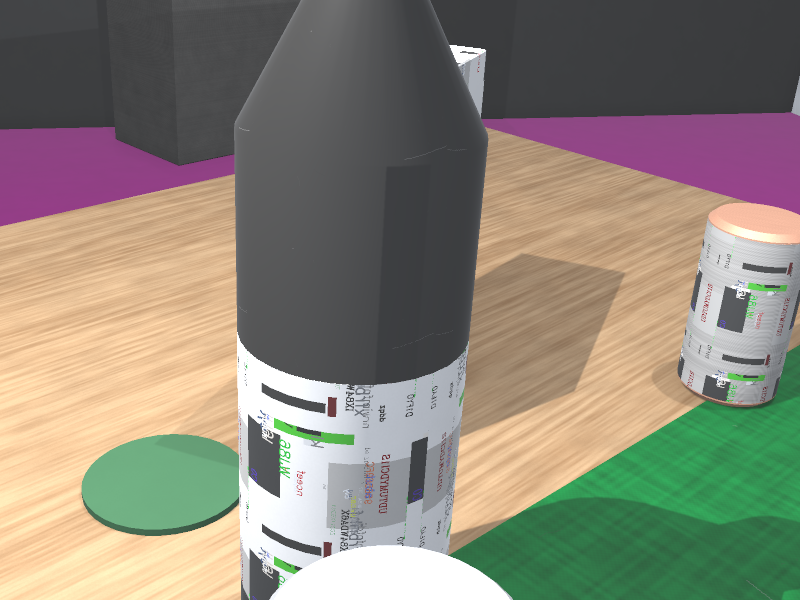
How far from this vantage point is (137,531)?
492 millimetres

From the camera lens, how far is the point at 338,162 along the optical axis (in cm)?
29.9

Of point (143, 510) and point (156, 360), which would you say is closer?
point (143, 510)

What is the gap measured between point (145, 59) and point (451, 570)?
3.000 meters

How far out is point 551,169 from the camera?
3.651ft

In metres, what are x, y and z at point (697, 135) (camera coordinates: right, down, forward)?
(1.159, -0.641, 3.786)

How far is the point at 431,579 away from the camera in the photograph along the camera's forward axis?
254 millimetres

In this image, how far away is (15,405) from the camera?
59.6 centimetres

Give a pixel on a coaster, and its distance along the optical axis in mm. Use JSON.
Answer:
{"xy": [162, 485], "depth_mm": 525}

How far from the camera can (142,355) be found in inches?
26.07

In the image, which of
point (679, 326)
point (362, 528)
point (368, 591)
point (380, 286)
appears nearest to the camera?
point (368, 591)

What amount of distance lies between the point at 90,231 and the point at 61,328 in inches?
7.53

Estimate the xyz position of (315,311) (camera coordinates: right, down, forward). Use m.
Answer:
(-0.028, 0.004, 0.321)

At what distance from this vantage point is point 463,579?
25.5 cm

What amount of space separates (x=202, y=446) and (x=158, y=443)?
0.084 ft

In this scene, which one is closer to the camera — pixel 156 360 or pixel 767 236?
pixel 767 236

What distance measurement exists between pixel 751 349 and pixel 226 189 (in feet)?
1.838

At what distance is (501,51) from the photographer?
3731 millimetres
